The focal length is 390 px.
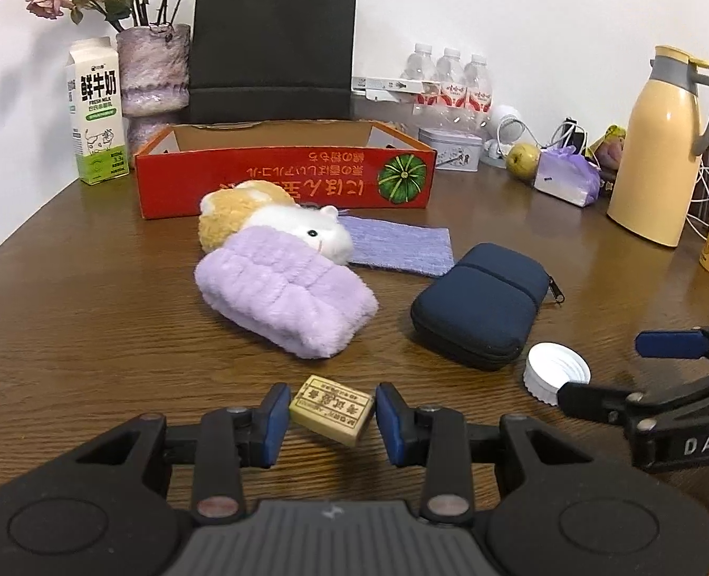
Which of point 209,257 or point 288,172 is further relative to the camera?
point 288,172

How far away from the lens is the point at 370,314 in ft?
0.73

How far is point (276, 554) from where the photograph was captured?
0.05 m

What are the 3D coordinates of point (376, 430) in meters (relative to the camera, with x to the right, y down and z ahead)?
(0.011, 0.066, 0.176)

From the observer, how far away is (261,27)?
48.7 cm

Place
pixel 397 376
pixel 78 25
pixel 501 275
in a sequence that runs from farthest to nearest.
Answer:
pixel 78 25
pixel 501 275
pixel 397 376

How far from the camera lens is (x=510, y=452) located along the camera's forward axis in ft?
0.27

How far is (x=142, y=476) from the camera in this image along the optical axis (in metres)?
0.06

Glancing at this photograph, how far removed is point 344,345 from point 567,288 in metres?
0.22

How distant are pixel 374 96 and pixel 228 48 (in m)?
0.24

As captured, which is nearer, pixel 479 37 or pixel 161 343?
pixel 161 343

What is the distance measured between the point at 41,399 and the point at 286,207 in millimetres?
207

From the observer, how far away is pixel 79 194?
1.465 feet

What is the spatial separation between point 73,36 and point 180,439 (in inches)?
30.84

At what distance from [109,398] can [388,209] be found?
1.129 feet

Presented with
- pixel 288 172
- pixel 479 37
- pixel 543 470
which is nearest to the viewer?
pixel 543 470

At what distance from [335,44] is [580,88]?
623 millimetres

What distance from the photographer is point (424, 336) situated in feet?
0.75

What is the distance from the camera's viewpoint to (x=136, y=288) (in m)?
0.26

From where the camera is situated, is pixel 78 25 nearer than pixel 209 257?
No

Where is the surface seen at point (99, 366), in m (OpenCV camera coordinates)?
(-0.146, 0.045, 0.189)

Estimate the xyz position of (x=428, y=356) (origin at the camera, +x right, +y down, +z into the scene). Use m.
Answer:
(0.044, 0.040, 0.226)

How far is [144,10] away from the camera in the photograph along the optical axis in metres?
0.41
